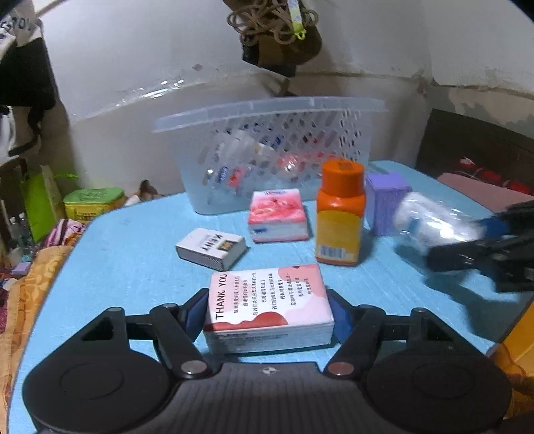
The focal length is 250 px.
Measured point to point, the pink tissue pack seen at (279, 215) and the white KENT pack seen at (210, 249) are 0.068m apart.
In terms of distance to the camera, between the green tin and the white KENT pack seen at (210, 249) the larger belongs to the green tin.
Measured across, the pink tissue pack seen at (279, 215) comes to 0.053m.
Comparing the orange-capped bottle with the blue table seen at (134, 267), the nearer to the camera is the orange-capped bottle.
